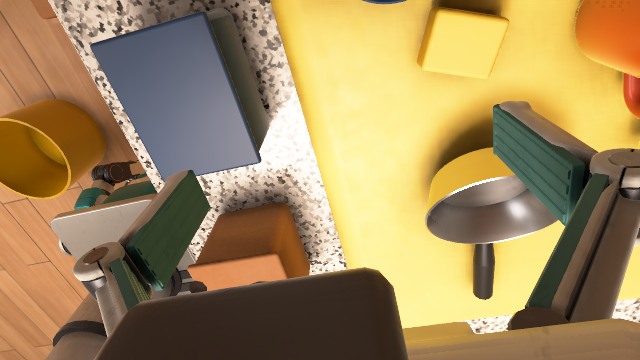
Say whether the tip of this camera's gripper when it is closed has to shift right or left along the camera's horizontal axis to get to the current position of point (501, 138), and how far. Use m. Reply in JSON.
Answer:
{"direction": "right", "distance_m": 0.070}

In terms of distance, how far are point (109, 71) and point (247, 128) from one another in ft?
0.361

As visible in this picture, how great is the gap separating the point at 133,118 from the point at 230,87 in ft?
0.286

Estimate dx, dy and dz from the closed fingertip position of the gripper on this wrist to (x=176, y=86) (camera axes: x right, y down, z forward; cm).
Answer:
(-11.9, -6.2, 9.6)

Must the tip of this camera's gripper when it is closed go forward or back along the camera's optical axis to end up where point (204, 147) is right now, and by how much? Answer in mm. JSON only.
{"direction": "forward", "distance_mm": 121}

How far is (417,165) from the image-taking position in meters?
0.344

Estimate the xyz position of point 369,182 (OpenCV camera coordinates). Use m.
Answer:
(0.050, 0.003, 0.356)

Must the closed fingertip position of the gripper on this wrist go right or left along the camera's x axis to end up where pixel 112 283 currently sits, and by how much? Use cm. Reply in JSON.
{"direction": "left", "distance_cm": 7.5}

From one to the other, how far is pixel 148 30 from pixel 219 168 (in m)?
0.116

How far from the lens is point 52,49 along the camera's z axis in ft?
3.848

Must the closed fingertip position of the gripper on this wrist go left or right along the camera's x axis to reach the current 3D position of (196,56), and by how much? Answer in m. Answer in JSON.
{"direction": "left", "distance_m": 0.099}

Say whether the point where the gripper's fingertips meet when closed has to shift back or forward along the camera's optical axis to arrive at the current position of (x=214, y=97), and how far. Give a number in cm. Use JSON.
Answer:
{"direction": "forward", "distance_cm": 9.9}

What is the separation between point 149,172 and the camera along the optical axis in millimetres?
395

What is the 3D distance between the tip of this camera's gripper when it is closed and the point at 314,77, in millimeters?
157

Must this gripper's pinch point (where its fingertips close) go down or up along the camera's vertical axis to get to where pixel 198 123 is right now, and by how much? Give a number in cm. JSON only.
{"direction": "up", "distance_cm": 3.6}

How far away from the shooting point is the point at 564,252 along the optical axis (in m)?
0.079

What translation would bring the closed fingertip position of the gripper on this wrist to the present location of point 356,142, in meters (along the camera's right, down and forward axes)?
(0.026, -0.026, 0.162)

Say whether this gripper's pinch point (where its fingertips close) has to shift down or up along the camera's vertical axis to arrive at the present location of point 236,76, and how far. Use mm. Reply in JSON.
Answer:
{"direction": "up", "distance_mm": 75}

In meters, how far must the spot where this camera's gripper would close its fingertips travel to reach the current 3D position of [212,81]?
0.145

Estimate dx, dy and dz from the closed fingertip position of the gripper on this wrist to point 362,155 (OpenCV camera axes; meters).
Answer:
(0.032, -0.014, 0.169)
